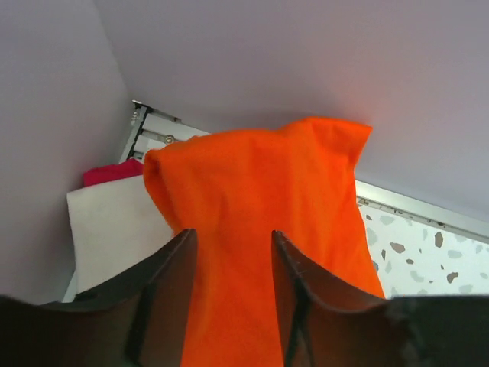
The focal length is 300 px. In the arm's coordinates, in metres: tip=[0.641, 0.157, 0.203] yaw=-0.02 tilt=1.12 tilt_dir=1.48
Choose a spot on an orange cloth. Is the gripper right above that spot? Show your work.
Orange cloth: pixel (238, 185)
Going straight down, the gripper lands at: (218, 248)
Offset right in the picture ~ 0.015 m
Offset up in the picture ~ 0.051 m
Picture right, in the arm's axes = (cos(yaw), sin(yaw)) = (cos(-0.02), sin(-0.02)) = (1.000, -0.020)
Picture up, in the arm's axes = (-sin(yaw), cos(yaw)) = (0.020, 1.000)
Move = offset right * picture right + offset up * picture up = 0.015 * (1.000, -0.020) + 0.051 * (0.020, 1.000) = (0.016, 0.051) m
New position = tip + move = (0.641, 0.157) + (0.016, 0.051) = (0.657, 0.208) m
Distance to move = sqrt(0.016**2 + 0.051**2) = 0.053 m
Lined up (within 0.02 m)? 0.053 >= 0.02, so no
